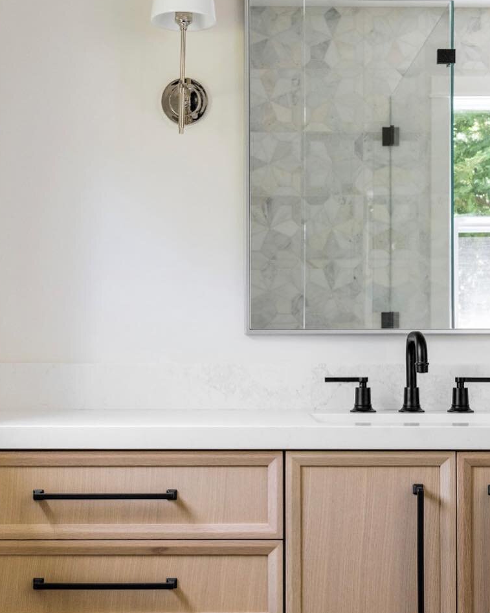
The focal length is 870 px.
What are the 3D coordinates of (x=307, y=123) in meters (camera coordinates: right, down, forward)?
(0.15, -0.45, 2.17)

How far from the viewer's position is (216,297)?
2167 mm

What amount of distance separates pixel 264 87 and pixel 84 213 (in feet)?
1.78

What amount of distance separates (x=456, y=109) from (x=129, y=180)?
82 centimetres

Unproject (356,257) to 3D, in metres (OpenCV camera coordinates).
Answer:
(0.28, -0.12, 2.15)

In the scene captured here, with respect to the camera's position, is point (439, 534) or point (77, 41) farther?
point (77, 41)

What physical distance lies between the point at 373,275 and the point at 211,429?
2.42 ft

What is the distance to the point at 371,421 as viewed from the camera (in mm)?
1832

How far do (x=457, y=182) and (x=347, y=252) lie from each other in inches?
12.6

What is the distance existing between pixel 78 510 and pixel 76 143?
99 centimetres

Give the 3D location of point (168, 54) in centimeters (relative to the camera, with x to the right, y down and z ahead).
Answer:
(-19, -62, 220)

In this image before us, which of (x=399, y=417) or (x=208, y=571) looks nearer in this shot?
(x=208, y=571)

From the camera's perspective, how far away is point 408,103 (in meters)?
2.17

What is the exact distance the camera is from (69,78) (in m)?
2.20

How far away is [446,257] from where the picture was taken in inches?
84.6

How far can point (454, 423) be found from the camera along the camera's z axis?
1.69 meters

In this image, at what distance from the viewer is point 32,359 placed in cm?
215

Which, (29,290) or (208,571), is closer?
(208,571)

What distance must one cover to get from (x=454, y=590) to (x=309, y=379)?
0.71m

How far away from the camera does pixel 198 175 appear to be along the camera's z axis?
2.18m

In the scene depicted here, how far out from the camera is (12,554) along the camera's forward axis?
62.2 inches
